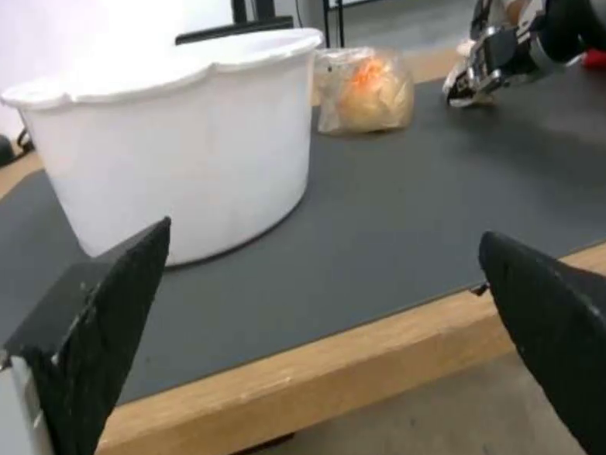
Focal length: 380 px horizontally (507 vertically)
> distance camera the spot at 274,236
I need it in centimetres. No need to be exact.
approximately 28 centimetres
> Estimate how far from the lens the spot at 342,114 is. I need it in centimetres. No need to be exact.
approximately 42 centimetres
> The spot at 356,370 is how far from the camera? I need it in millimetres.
approximately 182 millimetres
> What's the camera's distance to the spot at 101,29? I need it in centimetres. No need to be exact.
approximately 68 centimetres
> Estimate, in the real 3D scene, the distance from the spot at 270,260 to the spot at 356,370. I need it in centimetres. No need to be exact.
approximately 9 centimetres
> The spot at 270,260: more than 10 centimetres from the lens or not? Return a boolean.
true
